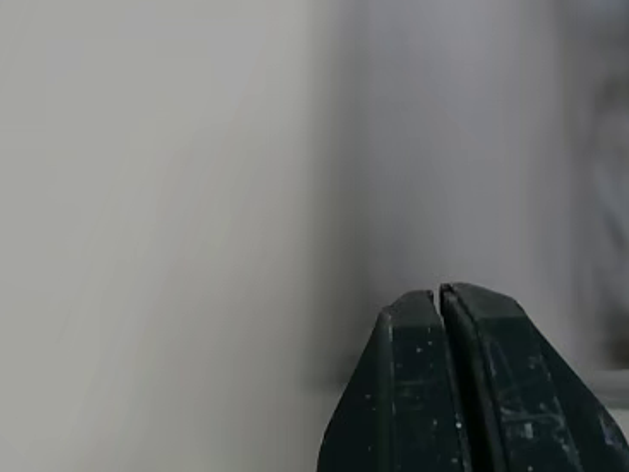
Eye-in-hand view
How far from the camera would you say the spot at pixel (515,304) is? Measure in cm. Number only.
8.1

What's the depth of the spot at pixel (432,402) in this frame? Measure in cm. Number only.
6.7

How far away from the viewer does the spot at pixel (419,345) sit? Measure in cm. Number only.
7.4

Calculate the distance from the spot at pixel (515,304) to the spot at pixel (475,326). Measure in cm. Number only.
0.8

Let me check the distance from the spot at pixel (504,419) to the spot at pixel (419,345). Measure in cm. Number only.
1.4

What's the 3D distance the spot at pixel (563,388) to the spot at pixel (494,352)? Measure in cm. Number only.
0.8

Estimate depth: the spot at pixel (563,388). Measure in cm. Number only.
6.7

